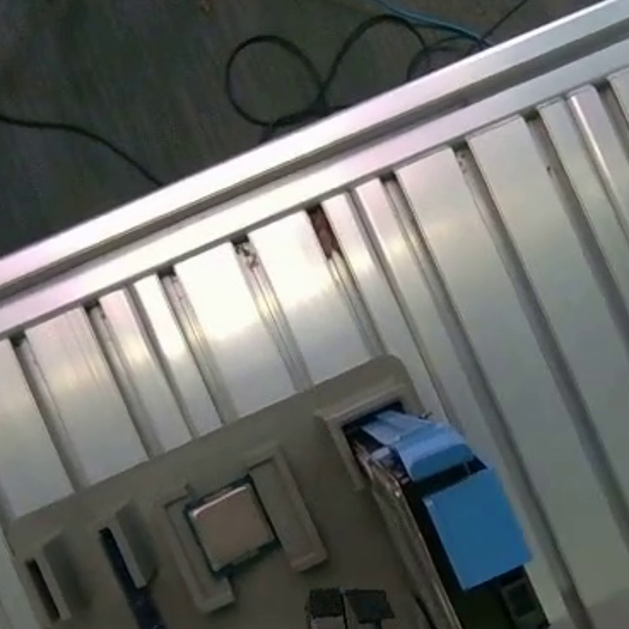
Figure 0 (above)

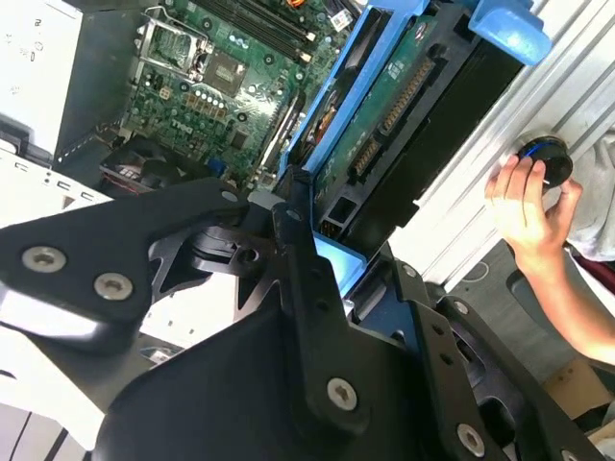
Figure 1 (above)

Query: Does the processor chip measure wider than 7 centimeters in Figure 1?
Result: Nope
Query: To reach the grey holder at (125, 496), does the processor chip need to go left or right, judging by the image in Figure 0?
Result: Left
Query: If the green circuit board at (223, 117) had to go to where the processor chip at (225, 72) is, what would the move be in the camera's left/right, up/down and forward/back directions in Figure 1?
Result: Right 0.8 centimeters; up 4.4 centimeters; back 2.9 centimeters
